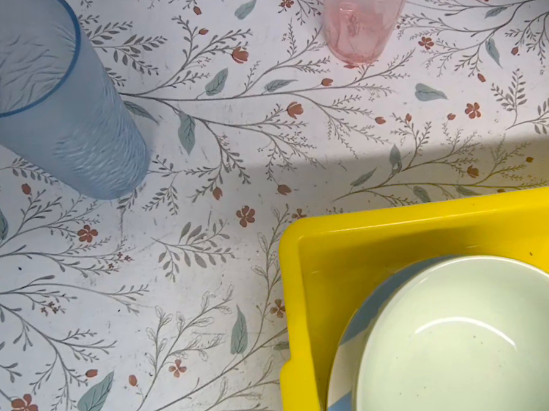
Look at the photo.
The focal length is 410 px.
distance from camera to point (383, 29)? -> Approximately 13.9 inches.
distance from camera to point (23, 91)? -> Approximately 12.7 inches.
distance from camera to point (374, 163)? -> Approximately 14.5 inches.
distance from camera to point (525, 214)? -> Approximately 10.3 inches.
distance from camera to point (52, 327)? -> Approximately 13.4 inches.
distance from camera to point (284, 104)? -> Approximately 15.4 inches.
